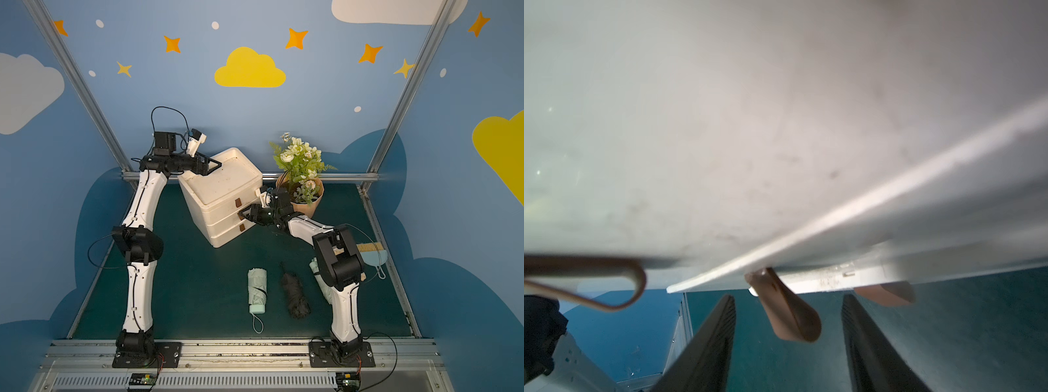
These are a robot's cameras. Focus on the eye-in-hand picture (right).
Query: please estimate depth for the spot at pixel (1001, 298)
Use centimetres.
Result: 13.2 cm
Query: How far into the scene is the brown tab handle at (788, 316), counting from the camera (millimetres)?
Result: 99 mm
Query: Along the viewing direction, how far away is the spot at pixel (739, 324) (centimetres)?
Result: 38.3 cm
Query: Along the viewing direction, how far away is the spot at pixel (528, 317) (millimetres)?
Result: 265 mm
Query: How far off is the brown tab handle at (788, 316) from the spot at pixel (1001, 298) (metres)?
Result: 0.128 m
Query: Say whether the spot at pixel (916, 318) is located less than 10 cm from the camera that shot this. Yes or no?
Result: No
